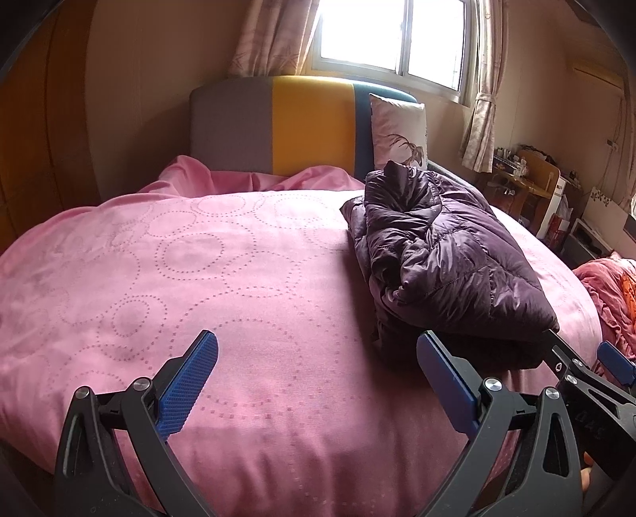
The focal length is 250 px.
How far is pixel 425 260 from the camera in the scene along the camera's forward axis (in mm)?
169

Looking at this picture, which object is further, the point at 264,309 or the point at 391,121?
the point at 391,121

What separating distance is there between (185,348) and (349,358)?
15.7cm

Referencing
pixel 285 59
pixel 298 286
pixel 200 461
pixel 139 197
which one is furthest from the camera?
pixel 285 59

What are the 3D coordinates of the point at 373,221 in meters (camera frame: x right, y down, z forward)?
(0.056, -0.046, 0.240)

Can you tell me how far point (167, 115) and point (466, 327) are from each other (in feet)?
4.838

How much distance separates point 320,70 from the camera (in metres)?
1.035

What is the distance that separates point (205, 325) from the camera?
0.230 m

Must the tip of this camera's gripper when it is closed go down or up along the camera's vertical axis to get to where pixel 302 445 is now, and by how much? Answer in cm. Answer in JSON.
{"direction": "down", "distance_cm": 9.5}

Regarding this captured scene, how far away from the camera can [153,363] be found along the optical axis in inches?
7.30

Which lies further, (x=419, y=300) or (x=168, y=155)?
(x=168, y=155)

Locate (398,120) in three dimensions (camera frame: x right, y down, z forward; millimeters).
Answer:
(360, -652, 918)

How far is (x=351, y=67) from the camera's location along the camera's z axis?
1.065 meters

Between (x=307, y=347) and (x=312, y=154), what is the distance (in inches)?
38.34

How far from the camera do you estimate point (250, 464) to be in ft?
0.428

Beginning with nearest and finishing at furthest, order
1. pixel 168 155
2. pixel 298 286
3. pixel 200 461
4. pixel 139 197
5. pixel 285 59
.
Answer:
1. pixel 200 461
2. pixel 298 286
3. pixel 139 197
4. pixel 285 59
5. pixel 168 155

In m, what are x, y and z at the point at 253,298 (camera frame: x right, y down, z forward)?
(-0.072, 0.035, 0.270)

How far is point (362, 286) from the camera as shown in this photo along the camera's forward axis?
11.84 inches

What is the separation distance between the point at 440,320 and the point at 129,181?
1.613 metres

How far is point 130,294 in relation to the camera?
253 millimetres

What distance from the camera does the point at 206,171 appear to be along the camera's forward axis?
87.5 centimetres

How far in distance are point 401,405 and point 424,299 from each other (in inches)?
3.85

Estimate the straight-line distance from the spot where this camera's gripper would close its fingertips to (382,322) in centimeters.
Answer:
9.7

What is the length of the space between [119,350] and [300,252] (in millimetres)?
272

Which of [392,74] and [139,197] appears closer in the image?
[139,197]

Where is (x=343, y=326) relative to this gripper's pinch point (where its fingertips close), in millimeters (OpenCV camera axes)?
(26, 25, 116)

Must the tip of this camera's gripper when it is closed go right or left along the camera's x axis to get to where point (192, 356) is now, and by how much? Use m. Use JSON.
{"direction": "left", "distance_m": 0.052}
